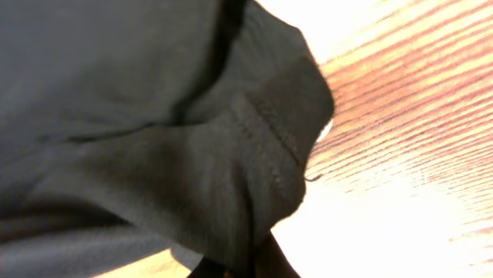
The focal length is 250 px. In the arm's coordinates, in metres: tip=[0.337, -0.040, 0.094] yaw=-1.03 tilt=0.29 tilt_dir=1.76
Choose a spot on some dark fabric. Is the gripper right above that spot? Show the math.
Dark fabric: pixel (166, 103)
Where the gripper would land: (281, 141)
Offset right in the image: about -0.090 m
Offset up in the image: about 0.025 m
Image right, in the arm's axes = (cos(yaw), sin(yaw)) = (cos(-1.03), sin(-1.03)) = (0.515, -0.857)
Image up, in the arm's axes = (-sin(yaw), cos(yaw)) = (0.857, 0.515)
Move = offset right * image right + offset up * image up = -0.090 * (0.515, -0.857) + 0.025 * (0.857, 0.515) = (-0.025, 0.090) m
New position = tip + move = (0.337, -0.040) + (-0.025, 0.090) = (0.312, 0.050) m
Distance to move = sqrt((-0.025)^2 + 0.090^2) = 0.093 m
Lined up (within 0.02 m)? 0.093 >= 0.02, so no
